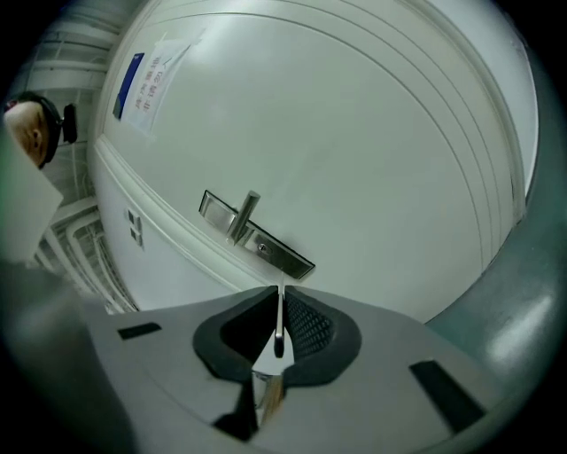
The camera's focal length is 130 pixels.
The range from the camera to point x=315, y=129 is 8.4 inches.
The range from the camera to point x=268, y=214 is 11.8 inches.
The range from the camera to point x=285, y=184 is 10.5 inches.
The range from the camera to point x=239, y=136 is 9.5 inches.
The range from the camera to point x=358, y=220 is 10.5 inches.
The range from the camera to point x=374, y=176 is 8.9 inches.
